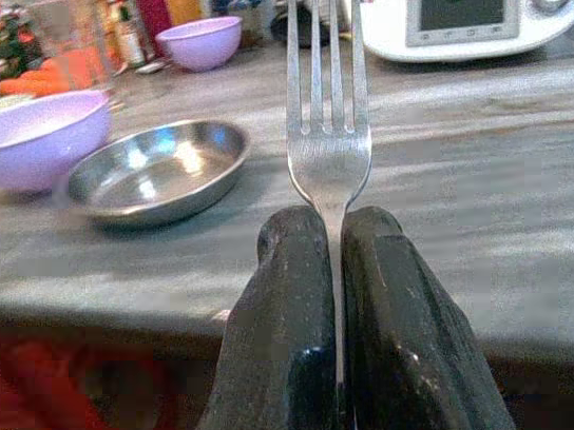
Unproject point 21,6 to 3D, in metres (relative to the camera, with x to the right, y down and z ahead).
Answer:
(-0.506, -0.398, 0.808)

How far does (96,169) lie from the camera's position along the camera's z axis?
371mm

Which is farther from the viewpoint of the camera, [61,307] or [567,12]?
[567,12]

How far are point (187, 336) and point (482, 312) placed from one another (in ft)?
0.520

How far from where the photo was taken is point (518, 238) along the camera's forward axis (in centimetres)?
24.4

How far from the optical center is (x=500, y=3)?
0.468 m

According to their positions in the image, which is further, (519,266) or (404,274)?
(519,266)

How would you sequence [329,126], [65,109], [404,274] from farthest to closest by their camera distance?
[65,109] → [329,126] → [404,274]

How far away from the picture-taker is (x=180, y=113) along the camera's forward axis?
1.744 feet

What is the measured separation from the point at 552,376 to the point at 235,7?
729mm

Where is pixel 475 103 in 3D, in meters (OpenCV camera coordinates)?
(0.183, -0.108, 0.414)

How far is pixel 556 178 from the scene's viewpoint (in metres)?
0.287

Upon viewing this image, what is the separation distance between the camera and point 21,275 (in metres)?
0.296

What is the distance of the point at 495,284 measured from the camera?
219 millimetres

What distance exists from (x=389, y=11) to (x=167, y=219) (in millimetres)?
382

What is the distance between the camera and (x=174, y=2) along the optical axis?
752 mm

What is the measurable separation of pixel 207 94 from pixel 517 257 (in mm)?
466

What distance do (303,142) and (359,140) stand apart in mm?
15

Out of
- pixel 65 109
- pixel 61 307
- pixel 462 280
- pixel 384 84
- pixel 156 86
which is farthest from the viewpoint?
pixel 156 86

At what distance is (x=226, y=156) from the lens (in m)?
0.365

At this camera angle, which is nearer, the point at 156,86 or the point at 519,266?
the point at 519,266

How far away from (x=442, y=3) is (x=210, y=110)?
0.299 metres

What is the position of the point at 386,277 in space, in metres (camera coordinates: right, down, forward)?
(0.016, 0.010, 0.068)
